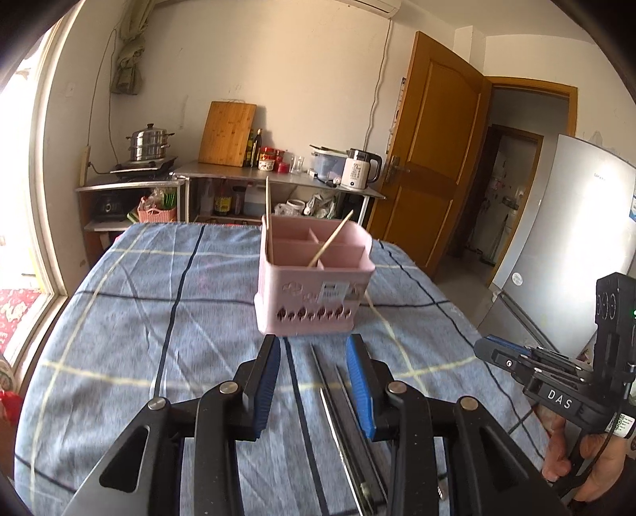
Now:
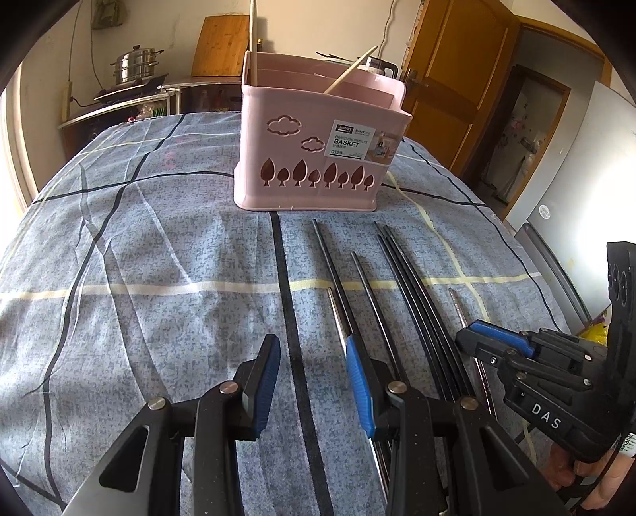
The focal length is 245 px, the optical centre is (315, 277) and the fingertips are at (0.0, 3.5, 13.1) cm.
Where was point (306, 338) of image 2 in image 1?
[308, 415]
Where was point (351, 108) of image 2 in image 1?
[334, 274]
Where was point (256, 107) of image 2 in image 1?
[275, 278]
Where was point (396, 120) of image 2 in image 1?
[363, 275]
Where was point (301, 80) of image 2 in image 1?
[301, 248]
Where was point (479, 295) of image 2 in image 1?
[423, 383]
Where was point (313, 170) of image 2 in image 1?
[310, 311]
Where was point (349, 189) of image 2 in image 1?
[334, 319]
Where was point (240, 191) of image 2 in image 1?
[263, 322]
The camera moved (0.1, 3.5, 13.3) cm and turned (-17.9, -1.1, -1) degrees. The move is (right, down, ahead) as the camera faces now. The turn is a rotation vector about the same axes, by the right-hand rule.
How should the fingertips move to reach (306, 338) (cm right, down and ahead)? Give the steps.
Same point in image 1: (308, 415)
Lens distortion: too large to triangulate
Depth by eye ≈ 13.9 cm
Right of the camera = (x - centre x) × depth / focal length = (306 - 315) × 13.9 / 245 = -0.5 cm
Down from the camera = (y - centre y) × depth / focal length = (338 - 277) × 13.9 / 245 = 3.5 cm
From the fingertips = (right, down, depth) - fingertips = (-0.5, 3.5, 13.9) - (0.0, 3.5, 13.1) = (-0.5, 0.0, 0.8) cm
Between the fingers? maybe
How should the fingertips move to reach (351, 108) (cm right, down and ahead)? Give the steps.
Same point in image 1: (334, 274)
Lens distortion: too large to triangulate
Depth by eye ≈ 15.5 cm
Right of the camera ≈ 2.8 cm
Down from the camera ≈ -13.1 cm
From the fingertips = (right, down, depth) - fingertips = (2.8, -13.1, 15.5) - (0.0, 3.5, 13.1) = (2.8, -16.6, 2.4) cm
Between the fingers? no
